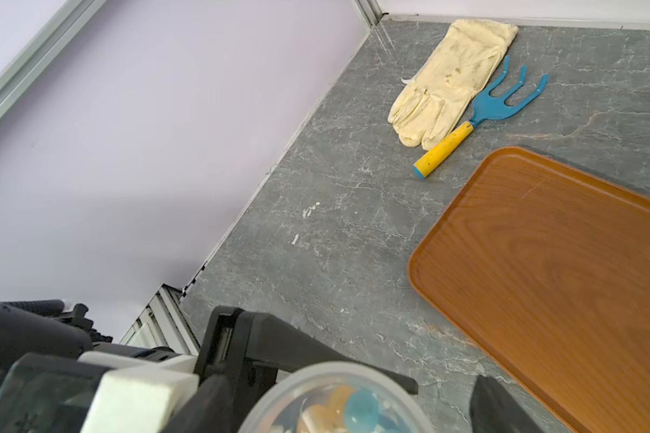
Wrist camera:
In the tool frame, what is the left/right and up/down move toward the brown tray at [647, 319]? You'd move 0.274 metres right and 0.156 metres down.
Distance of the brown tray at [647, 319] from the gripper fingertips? I estimate 0.368 metres.
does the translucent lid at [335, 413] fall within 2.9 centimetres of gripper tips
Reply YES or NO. YES
